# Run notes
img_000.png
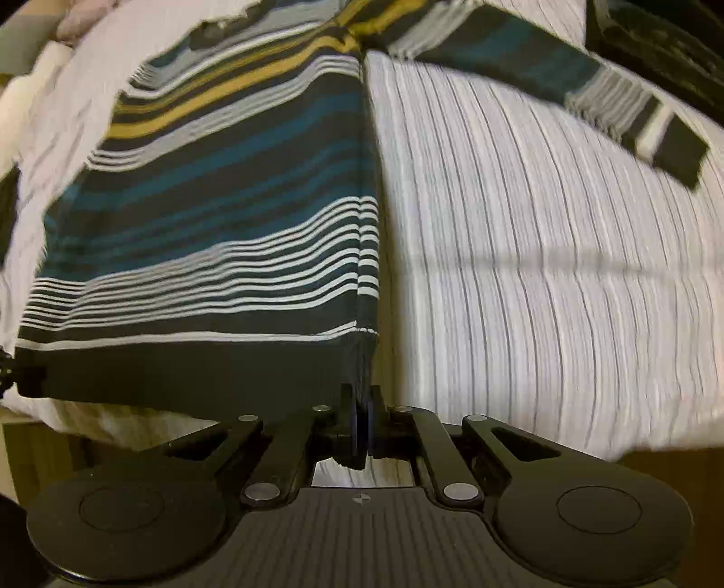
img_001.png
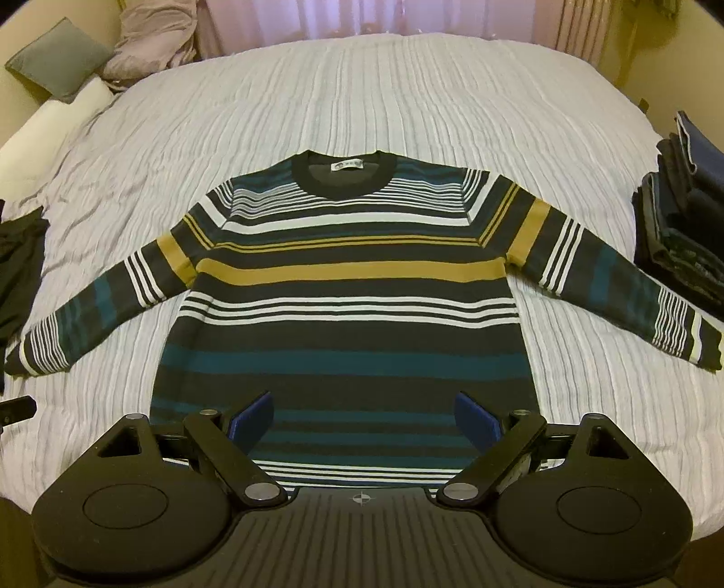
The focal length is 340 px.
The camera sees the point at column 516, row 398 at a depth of 33 cm.
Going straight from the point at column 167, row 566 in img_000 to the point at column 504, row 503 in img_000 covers 6 cm.
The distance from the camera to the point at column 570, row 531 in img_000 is 4 cm.
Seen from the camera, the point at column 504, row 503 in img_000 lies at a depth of 5 cm.
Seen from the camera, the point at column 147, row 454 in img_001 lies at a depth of 6 cm.
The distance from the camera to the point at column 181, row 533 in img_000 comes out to 4 cm.
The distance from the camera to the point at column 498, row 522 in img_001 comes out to 5 cm.
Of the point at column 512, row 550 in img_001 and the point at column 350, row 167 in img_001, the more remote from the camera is the point at column 350, row 167 in img_001.
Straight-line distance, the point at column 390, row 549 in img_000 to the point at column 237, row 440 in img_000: 5 cm.
